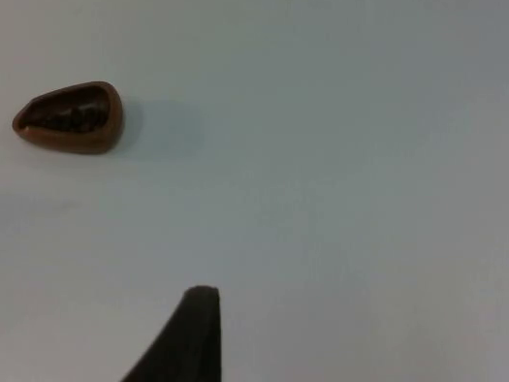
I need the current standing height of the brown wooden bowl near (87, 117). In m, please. 0.033
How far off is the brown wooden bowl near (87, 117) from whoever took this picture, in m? 0.516
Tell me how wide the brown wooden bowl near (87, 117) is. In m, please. 0.060
